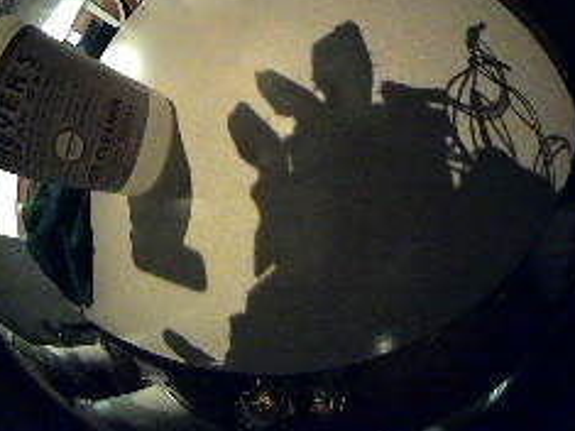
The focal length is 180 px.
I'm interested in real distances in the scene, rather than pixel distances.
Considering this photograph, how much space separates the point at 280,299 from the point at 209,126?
0.10 metres

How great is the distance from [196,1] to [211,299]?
28.3cm

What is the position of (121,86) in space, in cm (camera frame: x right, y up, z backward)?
(-9.0, 5.9, -5.7)

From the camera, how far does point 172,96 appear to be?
0.10 metres

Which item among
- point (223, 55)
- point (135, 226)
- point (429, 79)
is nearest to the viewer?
point (429, 79)

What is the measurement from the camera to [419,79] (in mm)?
52

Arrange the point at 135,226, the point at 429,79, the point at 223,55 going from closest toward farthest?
the point at 429,79
the point at 223,55
the point at 135,226

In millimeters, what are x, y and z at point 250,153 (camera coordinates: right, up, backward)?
(-17, 28, -80)

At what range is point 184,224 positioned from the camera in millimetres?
98

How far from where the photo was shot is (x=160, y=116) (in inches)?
3.33

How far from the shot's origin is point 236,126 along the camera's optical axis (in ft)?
0.27

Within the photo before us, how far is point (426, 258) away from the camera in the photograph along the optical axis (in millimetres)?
61

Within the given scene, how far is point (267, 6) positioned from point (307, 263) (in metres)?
0.16

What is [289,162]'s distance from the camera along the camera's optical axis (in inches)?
2.93

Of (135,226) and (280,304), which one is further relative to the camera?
(135,226)

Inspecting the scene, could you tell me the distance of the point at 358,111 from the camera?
0.06 meters

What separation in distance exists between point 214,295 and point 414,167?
4.29 inches

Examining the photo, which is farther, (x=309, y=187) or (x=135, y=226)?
(x=135, y=226)

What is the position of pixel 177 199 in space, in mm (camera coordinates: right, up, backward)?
(-65, 6, -100)

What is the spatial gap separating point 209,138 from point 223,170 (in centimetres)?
2.2

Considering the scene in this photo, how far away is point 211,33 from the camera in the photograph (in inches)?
3.36

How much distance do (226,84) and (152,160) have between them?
0.213 feet
